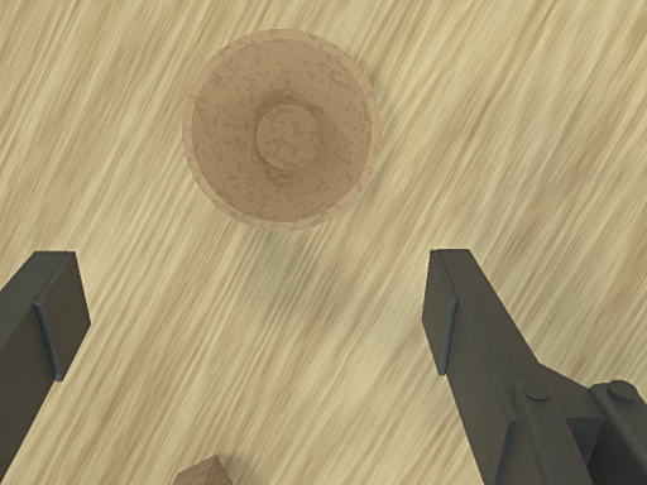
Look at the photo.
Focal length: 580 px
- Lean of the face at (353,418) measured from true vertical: 90 degrees
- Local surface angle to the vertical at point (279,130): 90 degrees
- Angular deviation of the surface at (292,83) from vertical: 33 degrees
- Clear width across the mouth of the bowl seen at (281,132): 0.073 meters
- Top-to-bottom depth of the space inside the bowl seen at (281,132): 0.034 meters
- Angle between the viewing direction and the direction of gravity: 7 degrees
